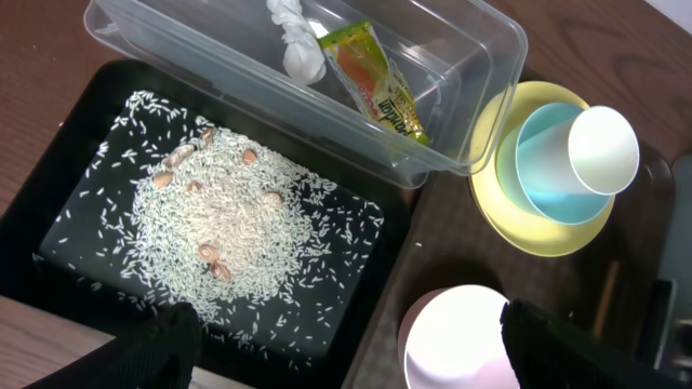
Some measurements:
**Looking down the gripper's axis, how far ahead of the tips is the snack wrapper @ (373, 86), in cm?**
For the fingertips to be even with the snack wrapper @ (373, 86), the arm must advance 27.1 cm.

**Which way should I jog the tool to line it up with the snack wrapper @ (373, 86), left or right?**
The side of the gripper that the snack wrapper @ (373, 86) is on is the right.

